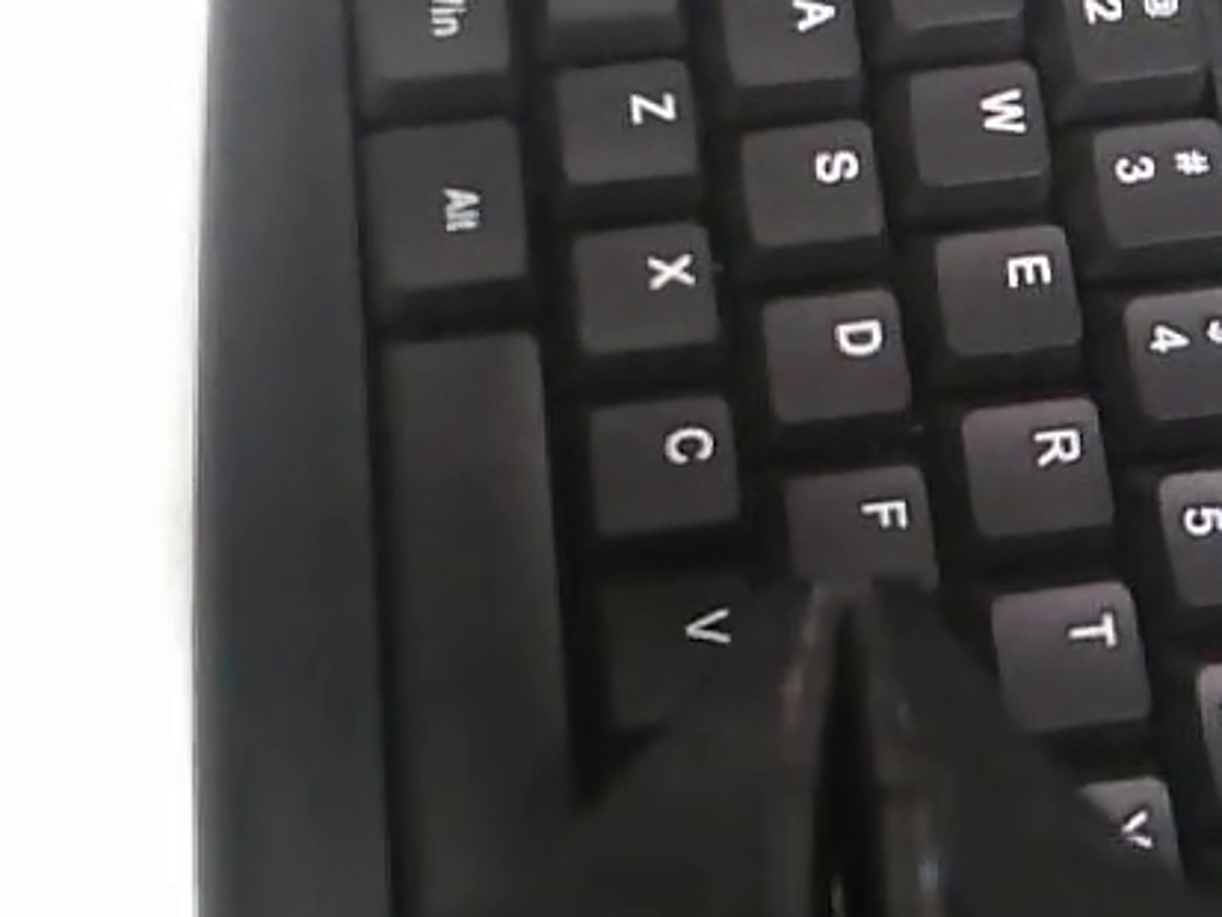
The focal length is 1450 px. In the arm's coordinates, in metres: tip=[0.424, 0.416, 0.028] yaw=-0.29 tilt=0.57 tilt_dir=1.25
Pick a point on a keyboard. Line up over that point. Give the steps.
Keyboard: at (856, 137)
Going straight down, the gripper lands at: (828, 745)
Offset right in the picture ≈ 0.002 m
Offset up in the picture ≈ 0.064 m
Picture right, in the arm's axes = (cos(yaw), sin(yaw)) = (cos(-0.29), sin(-0.29)) = (0.958, -0.286)
Picture up, in the arm's axes = (-sin(yaw), cos(yaw)) = (0.286, 0.958)
Move = offset right × picture right + offset up × picture up = 0.002 × (0.958, -0.286) + 0.064 × (0.286, 0.958) = (0.020, 0.061) m
New position = tip + move = (0.424, 0.416) + (0.020, 0.061) = (0.444, 0.477) m
Length of the move = √(0.020² + 0.061²) = 0.064 m
Lined up already (within 0.02 m)? 0.064 ≥ 0.02, so no
